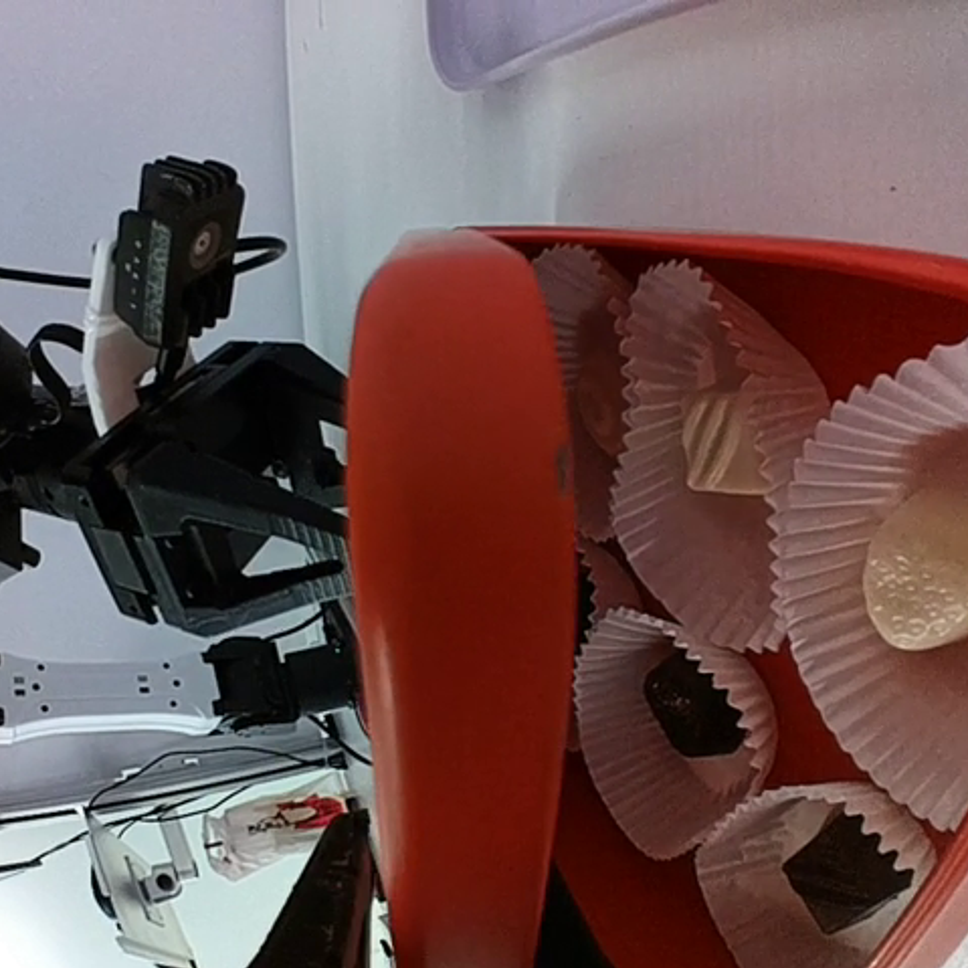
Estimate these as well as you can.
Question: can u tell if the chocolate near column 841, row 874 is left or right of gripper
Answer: Right.

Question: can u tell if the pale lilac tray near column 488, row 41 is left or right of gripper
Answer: Right.

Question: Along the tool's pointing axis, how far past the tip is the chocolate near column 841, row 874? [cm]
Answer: 1.0 cm.

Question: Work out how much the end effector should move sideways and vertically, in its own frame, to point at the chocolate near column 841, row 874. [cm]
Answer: Right 9.6 cm, down 4.7 cm.

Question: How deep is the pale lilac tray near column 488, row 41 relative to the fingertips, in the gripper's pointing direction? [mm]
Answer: 220 mm.

